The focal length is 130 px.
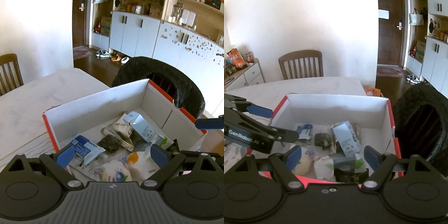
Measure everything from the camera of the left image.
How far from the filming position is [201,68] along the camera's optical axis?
132.4 centimetres

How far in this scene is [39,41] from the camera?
0.871 meters

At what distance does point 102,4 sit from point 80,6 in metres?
0.478

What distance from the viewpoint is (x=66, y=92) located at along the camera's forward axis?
440 mm

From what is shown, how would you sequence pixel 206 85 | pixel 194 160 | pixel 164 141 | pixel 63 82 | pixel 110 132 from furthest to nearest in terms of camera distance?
pixel 206 85, pixel 63 82, pixel 110 132, pixel 164 141, pixel 194 160

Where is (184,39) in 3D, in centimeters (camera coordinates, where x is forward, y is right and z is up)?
(130.2, 94.9, 95.1)

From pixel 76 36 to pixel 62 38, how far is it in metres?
1.950

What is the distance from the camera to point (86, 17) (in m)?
2.334

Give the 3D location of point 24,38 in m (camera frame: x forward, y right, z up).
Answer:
(0.752, -0.718, 0.608)

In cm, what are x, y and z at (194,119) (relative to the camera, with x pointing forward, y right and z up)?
(24.9, 18.7, -1.6)

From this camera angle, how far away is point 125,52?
219.3 centimetres

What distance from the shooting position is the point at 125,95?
0.331 metres

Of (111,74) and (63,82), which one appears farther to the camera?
(111,74)

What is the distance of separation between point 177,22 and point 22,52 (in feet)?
6.535

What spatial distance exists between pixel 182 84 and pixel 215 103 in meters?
1.366

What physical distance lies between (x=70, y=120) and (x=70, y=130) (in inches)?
1.20

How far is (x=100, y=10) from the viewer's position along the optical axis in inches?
85.88

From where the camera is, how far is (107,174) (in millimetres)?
206

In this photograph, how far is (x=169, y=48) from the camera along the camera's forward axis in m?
1.534

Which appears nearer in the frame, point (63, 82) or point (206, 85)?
point (63, 82)

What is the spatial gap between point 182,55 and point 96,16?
6.772ft

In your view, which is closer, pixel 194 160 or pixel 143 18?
pixel 194 160

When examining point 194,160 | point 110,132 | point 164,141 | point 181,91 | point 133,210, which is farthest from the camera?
point 181,91
